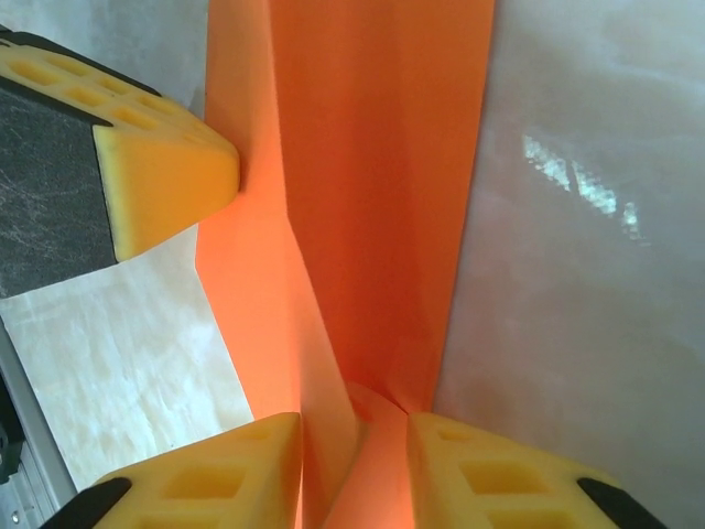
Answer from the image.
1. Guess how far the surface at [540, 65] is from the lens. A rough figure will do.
I'd say 8 cm.
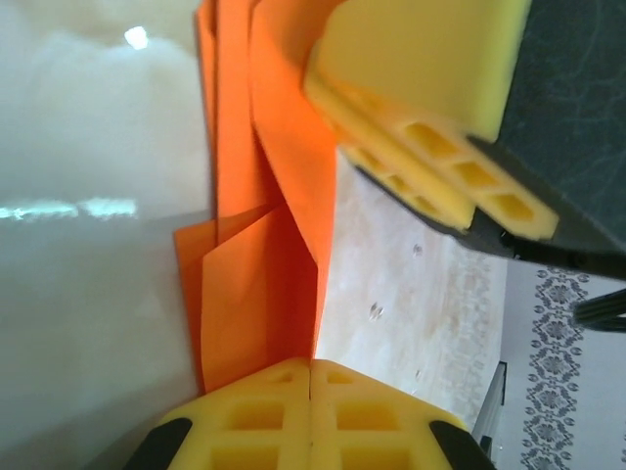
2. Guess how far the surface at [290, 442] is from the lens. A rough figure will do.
I'd say 6 cm.
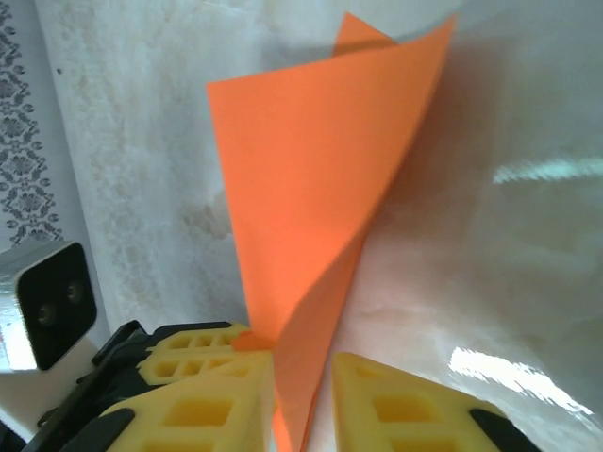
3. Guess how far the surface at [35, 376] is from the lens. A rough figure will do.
I'd say 15 cm.
